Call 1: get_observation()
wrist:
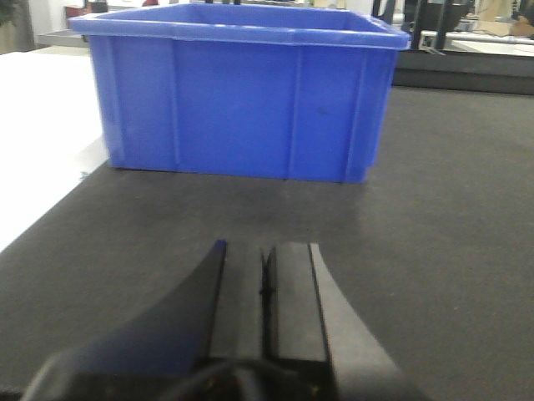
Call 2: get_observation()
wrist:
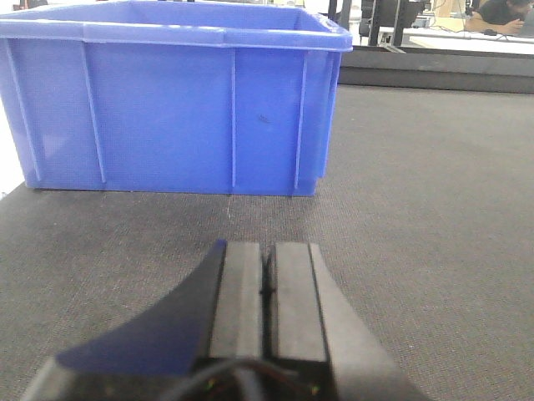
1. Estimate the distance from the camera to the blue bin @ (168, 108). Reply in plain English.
Close to 0.404m.
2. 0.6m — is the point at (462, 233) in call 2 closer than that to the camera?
Yes
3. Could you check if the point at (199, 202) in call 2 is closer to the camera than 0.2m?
No
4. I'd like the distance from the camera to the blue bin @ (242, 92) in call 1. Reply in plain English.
0.464m, roughly.
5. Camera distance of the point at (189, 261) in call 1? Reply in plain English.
0.345m or so.
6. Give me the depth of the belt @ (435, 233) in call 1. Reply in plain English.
Estimated at 0.403m.
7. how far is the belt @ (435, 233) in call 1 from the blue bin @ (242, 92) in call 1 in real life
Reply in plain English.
My estimate is 0.249m.
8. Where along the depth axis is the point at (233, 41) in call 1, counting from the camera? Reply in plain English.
Estimated at 0.438m.
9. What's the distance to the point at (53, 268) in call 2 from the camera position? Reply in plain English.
Depth: 0.324m.
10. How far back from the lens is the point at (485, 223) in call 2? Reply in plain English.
0.422m.
